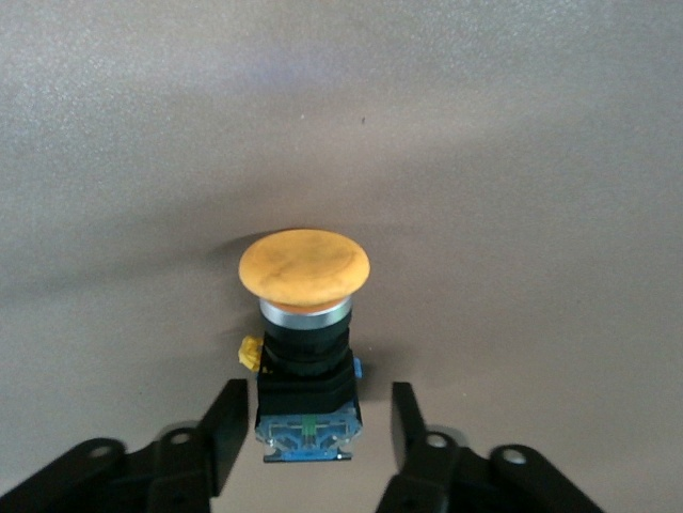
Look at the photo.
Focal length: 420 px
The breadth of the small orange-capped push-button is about 4 centimeters.
